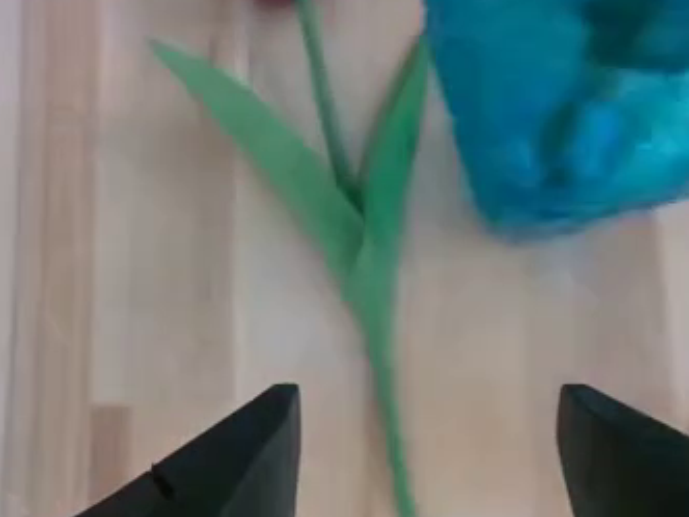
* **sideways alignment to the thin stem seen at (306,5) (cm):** left: 3.5
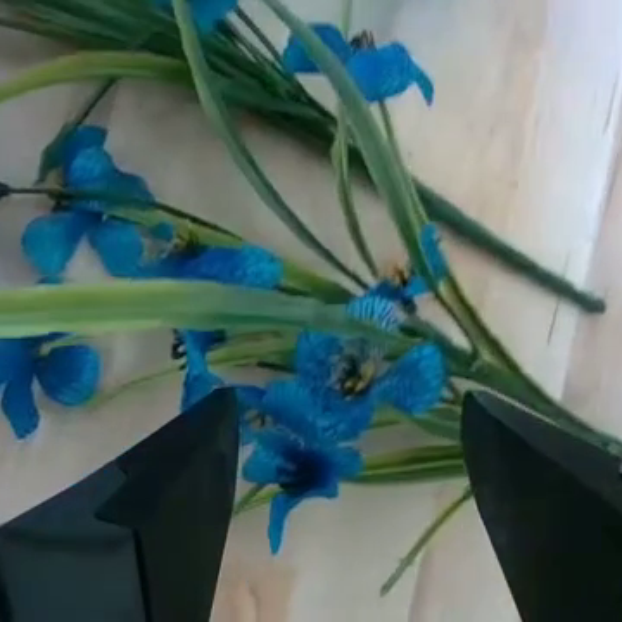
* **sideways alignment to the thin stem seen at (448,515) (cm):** right: 4.6
